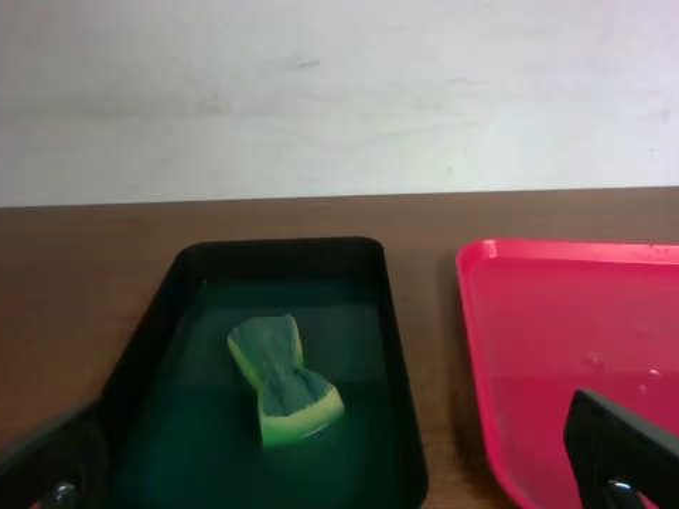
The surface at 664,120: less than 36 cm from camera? No
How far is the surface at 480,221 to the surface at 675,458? Approx. 51 cm
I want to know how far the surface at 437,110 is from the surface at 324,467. Approx. 46 cm
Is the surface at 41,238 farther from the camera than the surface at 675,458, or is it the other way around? The surface at 41,238
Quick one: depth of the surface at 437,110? Approx. 58 cm
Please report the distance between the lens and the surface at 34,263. Approx. 51 cm
